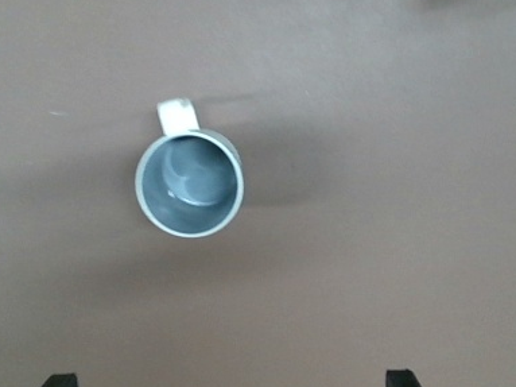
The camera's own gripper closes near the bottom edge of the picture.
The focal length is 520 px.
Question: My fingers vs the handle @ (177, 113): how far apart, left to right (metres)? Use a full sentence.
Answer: The sideways correction needed to align the end effector with the handle @ (177, 113) is 0.064 m left.

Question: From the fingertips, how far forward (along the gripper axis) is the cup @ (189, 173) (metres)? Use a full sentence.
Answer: Ignoring sideways offset, the cup @ (189, 173) is ahead of the fingertips along the gripper's axis by 0.342 m.

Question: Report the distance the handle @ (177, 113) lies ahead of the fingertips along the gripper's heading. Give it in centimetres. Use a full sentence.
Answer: For the fingertips to be even with the handle @ (177, 113), the arm must advance 29.3 cm.

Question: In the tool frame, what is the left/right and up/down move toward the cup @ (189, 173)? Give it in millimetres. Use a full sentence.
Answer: To line the gripper up with the cup @ (189, 173) in its own frame, it should move 62 mm left and 36 mm up.

